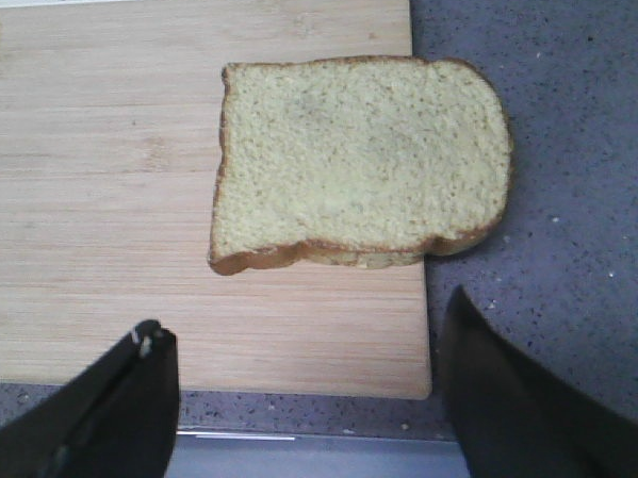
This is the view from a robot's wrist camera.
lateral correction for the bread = right
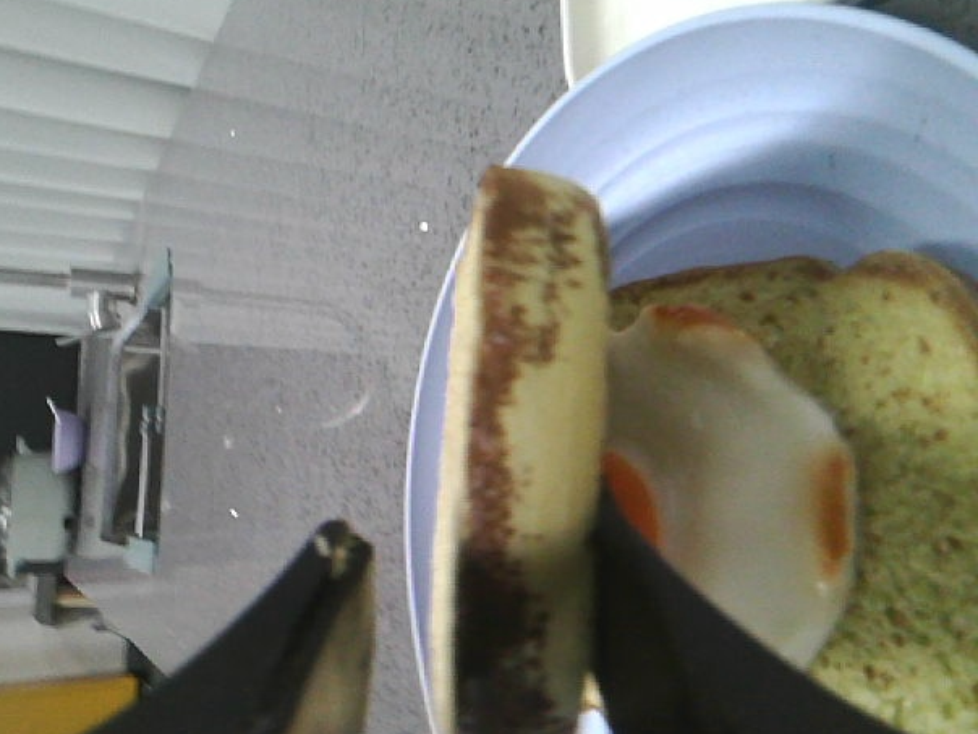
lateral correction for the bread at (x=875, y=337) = right
